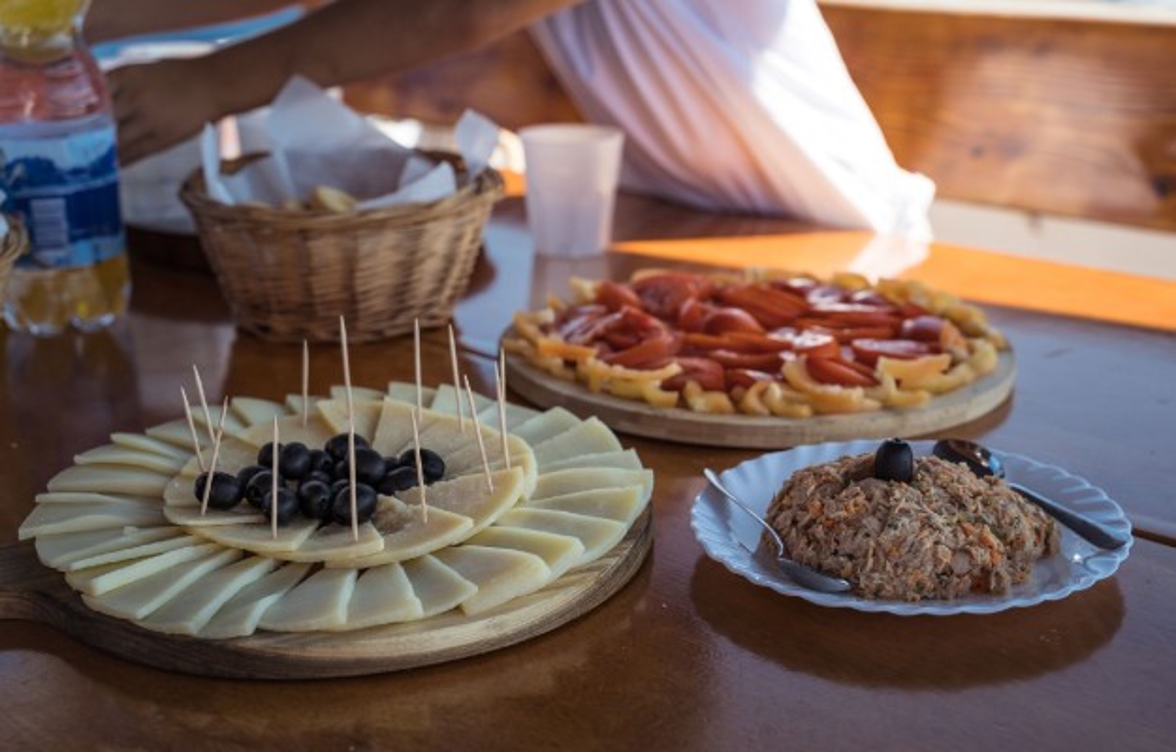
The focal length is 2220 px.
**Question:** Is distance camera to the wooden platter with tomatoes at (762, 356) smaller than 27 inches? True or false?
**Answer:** false

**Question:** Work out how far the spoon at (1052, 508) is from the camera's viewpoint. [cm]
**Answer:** 116.6 centimetres

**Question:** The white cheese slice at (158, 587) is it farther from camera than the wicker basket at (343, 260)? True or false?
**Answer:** false

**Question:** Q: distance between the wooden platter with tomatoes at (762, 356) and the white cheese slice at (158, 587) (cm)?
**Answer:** 45.6 centimetres

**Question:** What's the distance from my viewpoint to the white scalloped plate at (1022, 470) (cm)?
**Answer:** 121.6 centimetres

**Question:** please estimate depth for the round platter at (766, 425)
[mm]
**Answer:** 1304 millimetres

